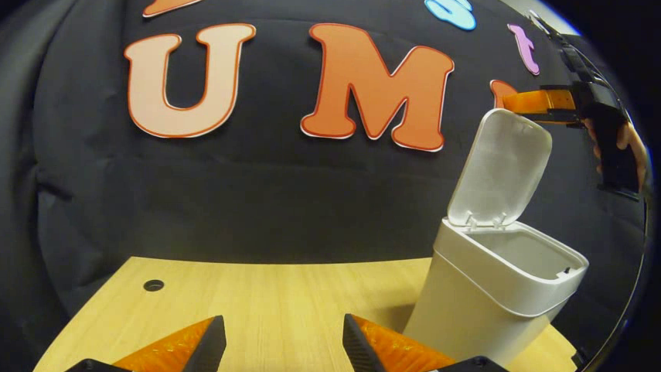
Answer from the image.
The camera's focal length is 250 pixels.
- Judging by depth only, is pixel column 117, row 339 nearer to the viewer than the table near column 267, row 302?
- yes
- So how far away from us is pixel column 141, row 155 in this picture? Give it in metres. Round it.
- Around 0.41 metres.
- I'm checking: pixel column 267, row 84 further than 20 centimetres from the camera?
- yes
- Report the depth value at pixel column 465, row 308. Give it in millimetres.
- Approximately 229 millimetres.
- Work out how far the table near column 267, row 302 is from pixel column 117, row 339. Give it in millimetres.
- Around 328 millimetres, point to point.
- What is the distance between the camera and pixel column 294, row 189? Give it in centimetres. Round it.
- Approximately 53 centimetres.
